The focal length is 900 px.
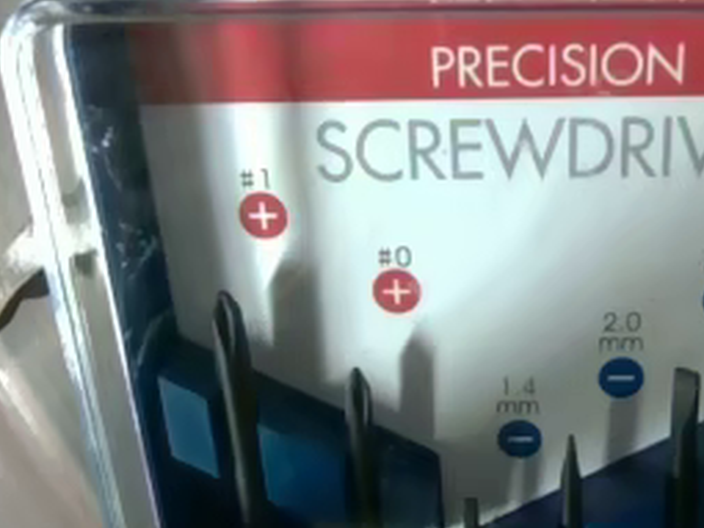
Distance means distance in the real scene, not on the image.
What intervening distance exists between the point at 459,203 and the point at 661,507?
2.8 cm

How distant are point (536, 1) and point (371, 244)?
2.0 cm

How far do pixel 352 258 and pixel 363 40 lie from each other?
15 millimetres

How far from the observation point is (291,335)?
6.8 cm

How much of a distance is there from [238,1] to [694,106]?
2.9 centimetres

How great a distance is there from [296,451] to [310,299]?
1.2 cm

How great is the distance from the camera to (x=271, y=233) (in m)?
0.065

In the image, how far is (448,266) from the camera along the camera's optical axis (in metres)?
0.063

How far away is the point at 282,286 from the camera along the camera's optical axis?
0.217ft

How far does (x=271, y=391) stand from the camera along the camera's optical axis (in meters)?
0.070

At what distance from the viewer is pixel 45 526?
0.503 feet

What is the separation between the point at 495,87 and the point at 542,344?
0.062 feet

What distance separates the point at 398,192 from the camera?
0.201 feet

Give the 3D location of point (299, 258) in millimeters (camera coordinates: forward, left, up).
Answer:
(65, 3, 0)

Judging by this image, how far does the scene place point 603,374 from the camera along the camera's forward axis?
6.3 centimetres

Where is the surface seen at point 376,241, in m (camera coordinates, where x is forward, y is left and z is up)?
(0.063, -0.002, 0.001)

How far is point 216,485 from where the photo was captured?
0.071 m

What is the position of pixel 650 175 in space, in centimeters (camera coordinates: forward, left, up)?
(5.7, -2.0, 0.6)
